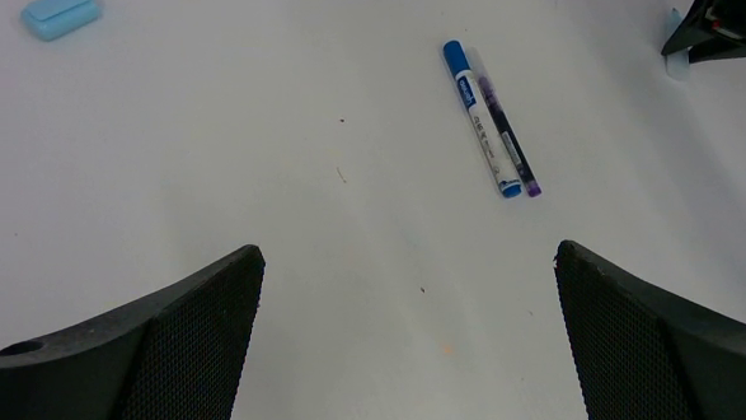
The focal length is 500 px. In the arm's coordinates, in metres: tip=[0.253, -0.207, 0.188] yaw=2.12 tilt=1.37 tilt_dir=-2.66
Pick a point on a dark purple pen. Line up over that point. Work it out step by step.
Dark purple pen: at (498, 116)
Spot straight below the gripper: (315, 354)
Offset right in the image ≈ 0.133 m
Offset up in the image ≈ 0.194 m
Image right, in the arm's axes = (cos(yaw), sin(yaw)) = (cos(2.12), sin(2.12)) = (-0.522, 0.853)
Image up, in the arm's axes = (-sin(yaw), cos(yaw)) = (-0.853, -0.522)
Move = offset right × image right + offset up × image up = 0.133 × (-0.522, 0.853) + 0.194 × (-0.853, -0.522) = (-0.235, 0.012) m
Target = tip + move = (0.253, -0.207) + (-0.235, 0.012) = (0.018, -0.195) m
Length of the move = √((-0.235)² + 0.012²) = 0.235 m
Lined up to begin with (within 0.02 m)? 0.235 ≥ 0.02, so no
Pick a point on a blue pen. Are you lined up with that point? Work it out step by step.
Blue pen: at (503, 173)
Spot straight below the gripper: (315, 354)
Offset right in the image ≈ 0.130 m
Offset up in the image ≈ 0.138 m
Image right, in the arm's axes = (cos(yaw), sin(yaw)) = (cos(2.12), sin(2.12)) = (-0.522, 0.853)
Image up, in the arm's axes = (-sin(yaw), cos(yaw)) = (-0.853, -0.522)
Move = offset right × image right + offset up × image up = 0.130 × (-0.522, 0.853) + 0.138 × (-0.853, -0.522) = (-0.186, 0.039) m
Target = tip + move = (0.253, -0.207) + (-0.186, 0.039) = (0.067, -0.168) m
Length of the move = √((-0.186)² + 0.039²) = 0.190 m
Lined up (within 0.02 m)? 0.190 ≥ 0.02, so no
